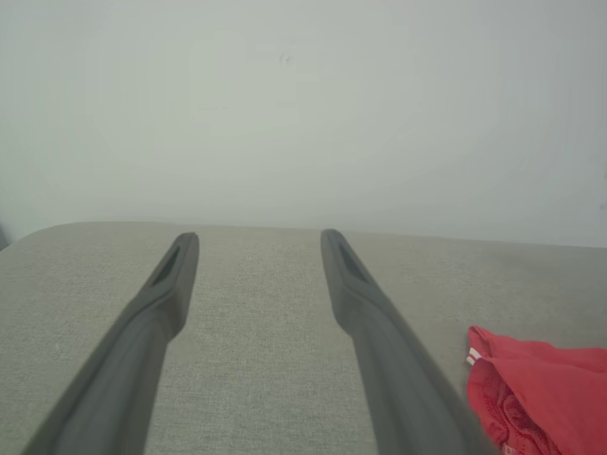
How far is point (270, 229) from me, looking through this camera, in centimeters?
49.3cm
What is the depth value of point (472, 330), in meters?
0.320m
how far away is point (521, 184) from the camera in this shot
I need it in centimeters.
69.3cm
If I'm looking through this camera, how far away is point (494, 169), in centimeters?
67.3cm
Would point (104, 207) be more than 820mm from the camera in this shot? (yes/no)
no
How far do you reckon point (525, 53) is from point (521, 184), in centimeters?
26.2cm
